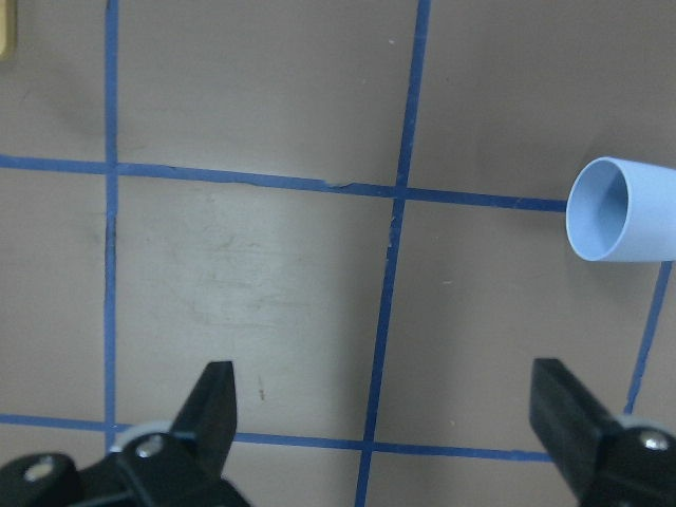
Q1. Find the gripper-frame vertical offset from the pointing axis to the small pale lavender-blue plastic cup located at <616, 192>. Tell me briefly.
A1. Shift 36 millimetres up to line up.

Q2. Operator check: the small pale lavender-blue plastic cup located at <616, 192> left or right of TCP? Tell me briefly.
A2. That's right.

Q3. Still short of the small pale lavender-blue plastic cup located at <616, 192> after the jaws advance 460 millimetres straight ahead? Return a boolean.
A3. False

